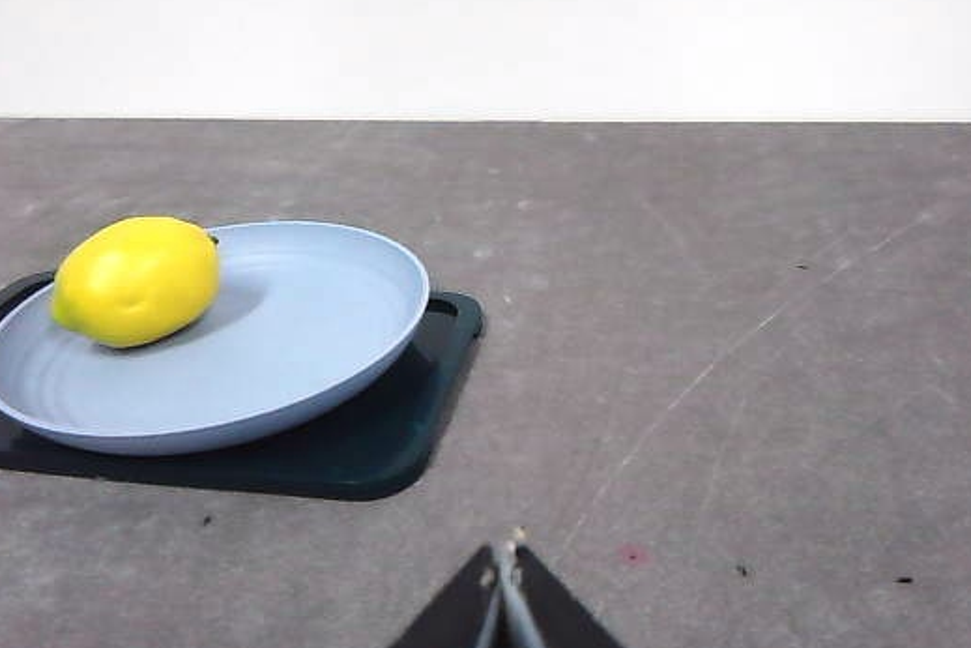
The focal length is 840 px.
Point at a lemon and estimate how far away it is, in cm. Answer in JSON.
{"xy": [141, 276], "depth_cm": 38.3}
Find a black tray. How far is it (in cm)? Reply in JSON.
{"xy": [369, 448], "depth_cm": 34.7}
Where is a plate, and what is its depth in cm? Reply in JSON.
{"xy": [320, 302], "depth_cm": 43.8}
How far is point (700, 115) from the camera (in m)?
0.72
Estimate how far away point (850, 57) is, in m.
0.68
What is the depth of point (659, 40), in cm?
69.3
